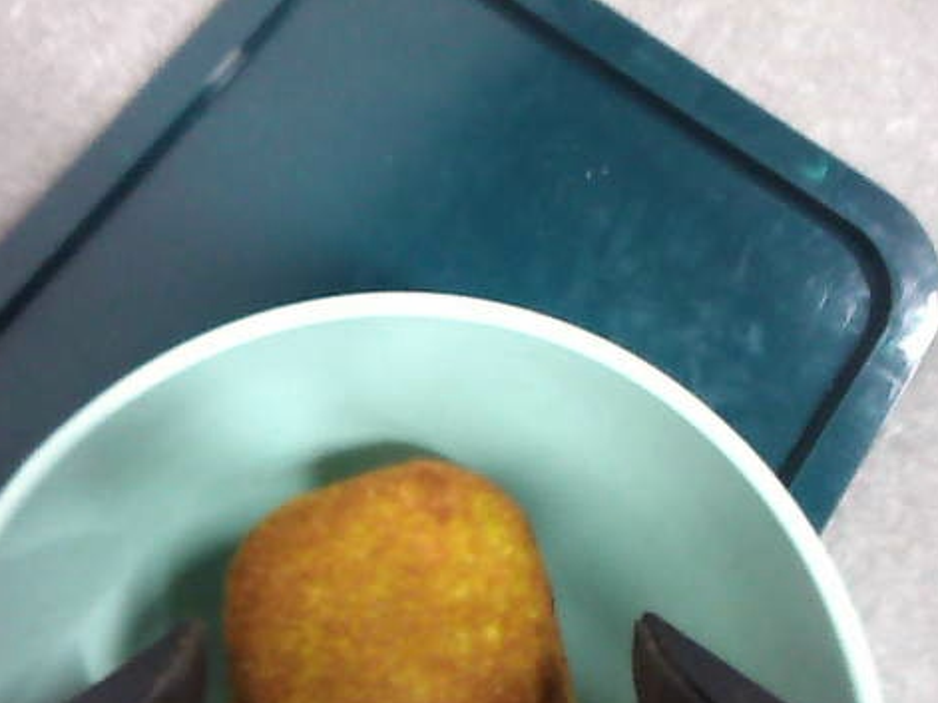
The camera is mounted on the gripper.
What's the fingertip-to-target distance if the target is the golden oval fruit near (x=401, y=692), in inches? About 0.3 inches.
